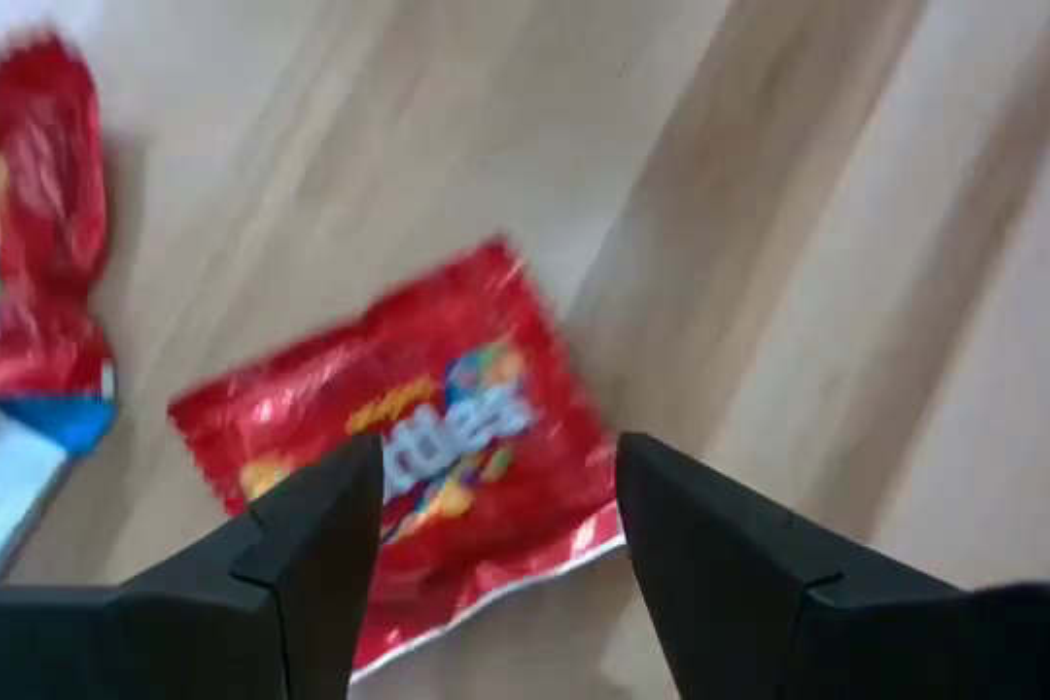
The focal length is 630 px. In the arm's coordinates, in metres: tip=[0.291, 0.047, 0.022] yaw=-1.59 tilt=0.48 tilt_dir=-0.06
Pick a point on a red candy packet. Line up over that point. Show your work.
Red candy packet: at (405, 457)
Spot straight below the gripper: (494, 460)
Gap right in the image ≈ -0.019 m
Gap up in the image ≈ 0.001 m
Image right, in the arm's axes = (cos(yaw), sin(yaw)) = (cos(-1.59), sin(-1.59)) = (-0.019, -1.000)
Image up, in the arm's axes = (-sin(yaw), cos(yaw)) = (1.000, -0.019)
Move = gap right × image right + gap up × image up = -0.019 × (-0.019, -1.000) + 0.001 × (1.000, -0.019) = (0.001, 0.019) m
Goal = tip + move = (0.291, 0.047) + (0.001, 0.019) = (0.292, 0.066) m
Distance to move = √(0.001² + 0.019²) = 0.019 m
Already lined up (within 0.02 m)? 0.019 < 0.02, so yes
